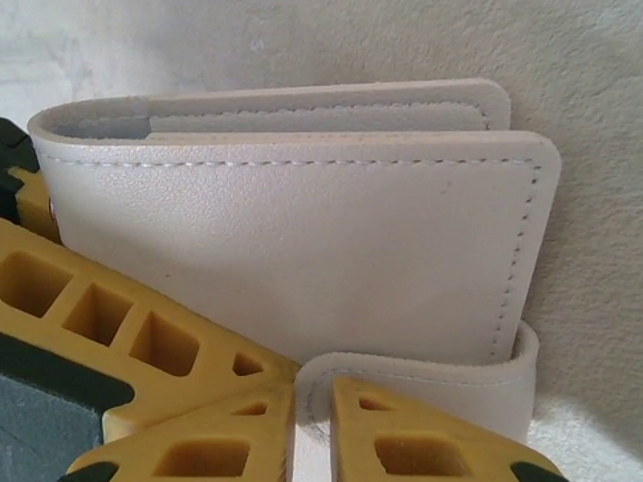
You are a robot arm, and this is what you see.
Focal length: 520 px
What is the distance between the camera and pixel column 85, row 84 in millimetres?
229 mm
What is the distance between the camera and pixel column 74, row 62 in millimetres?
232 mm
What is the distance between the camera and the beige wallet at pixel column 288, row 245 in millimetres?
80 mm
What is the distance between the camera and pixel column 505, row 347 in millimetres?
86 mm
